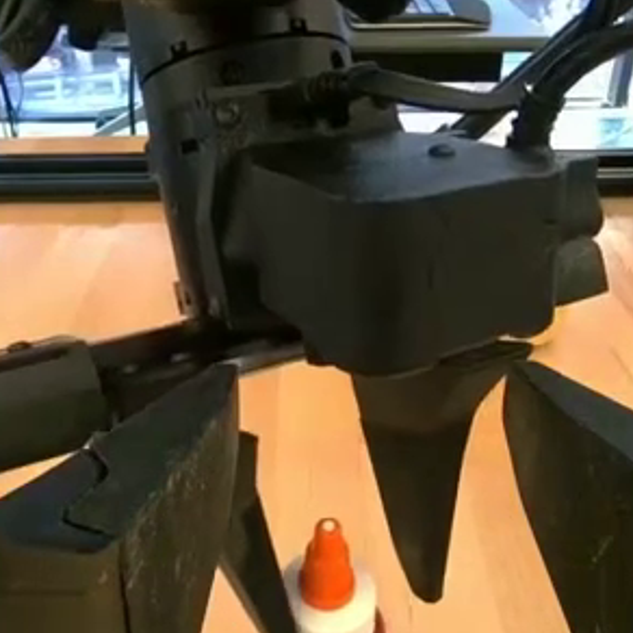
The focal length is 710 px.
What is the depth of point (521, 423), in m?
0.10
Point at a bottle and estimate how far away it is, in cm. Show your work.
Position in the image: (339, 623)
Endpoints: (291, 600), (373, 583)
Size in the image = sqrt((373 - 291)^2 + (600 - 583)^2) = 84 px
Real size: about 2.4 cm
Depth = focal length * real size / size in the image = 710 * 2.4 / 84 = 20.3 cm
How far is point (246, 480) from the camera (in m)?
0.18
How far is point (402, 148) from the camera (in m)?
0.15
